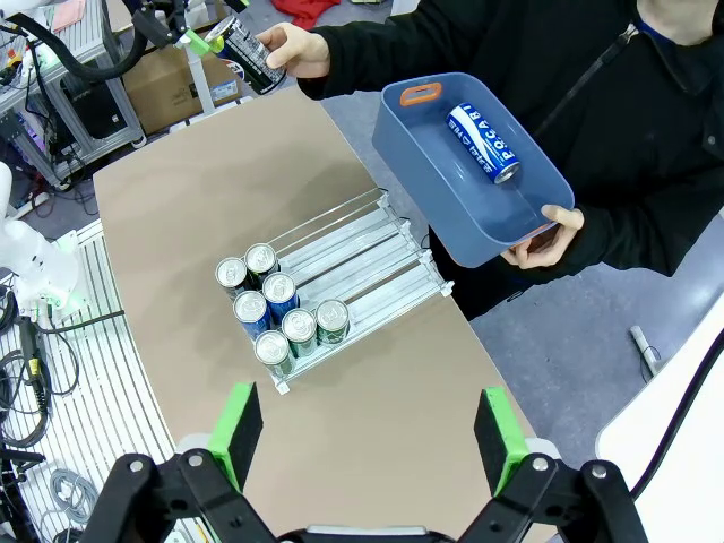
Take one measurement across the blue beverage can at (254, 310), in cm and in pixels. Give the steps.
Actual size ≈ 4.9 cm
Edges: (240, 321), (266, 303)
Apparent size = √((266 − 240)² + (321 − 303)²) = 32 px
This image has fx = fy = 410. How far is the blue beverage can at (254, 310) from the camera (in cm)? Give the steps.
Distance = focal length × actual size / apparent size = 410 × 4.9 / 32 = 62.8 cm
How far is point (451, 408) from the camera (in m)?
0.707
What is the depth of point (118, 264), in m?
0.759
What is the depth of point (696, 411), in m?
0.734
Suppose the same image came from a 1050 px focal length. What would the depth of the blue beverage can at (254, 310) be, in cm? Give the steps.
Distance = focal length × actual size / apparent size = 1050 × 4.9 / 32 = 160.8 cm
